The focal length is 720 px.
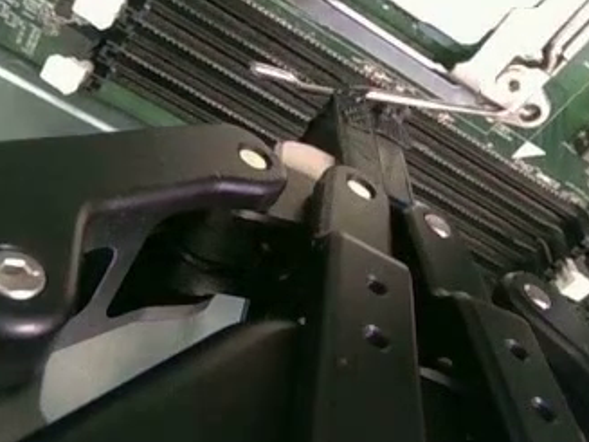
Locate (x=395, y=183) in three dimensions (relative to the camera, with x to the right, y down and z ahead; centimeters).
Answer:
(1.9, -0.7, 13.3)

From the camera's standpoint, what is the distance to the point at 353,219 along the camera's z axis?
11.0 centimetres

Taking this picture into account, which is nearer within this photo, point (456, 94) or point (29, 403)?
point (29, 403)

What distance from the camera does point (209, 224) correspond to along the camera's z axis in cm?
10.7

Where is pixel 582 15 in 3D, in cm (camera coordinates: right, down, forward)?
(6.6, -4.7, 16.1)

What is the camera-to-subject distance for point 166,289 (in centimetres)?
10.8

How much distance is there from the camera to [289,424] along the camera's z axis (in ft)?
0.241

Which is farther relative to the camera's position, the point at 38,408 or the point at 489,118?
the point at 489,118

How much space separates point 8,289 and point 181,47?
0.121 m

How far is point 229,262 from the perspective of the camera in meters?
0.111

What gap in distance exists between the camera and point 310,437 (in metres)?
0.066

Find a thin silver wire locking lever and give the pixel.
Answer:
(425,103)

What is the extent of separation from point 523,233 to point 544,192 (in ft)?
0.049

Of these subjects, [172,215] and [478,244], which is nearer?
[172,215]

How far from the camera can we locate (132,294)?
0.106 metres

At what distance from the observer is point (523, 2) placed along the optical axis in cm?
15.9

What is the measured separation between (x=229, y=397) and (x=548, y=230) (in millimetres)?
154

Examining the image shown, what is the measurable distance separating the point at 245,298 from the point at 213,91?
86 millimetres
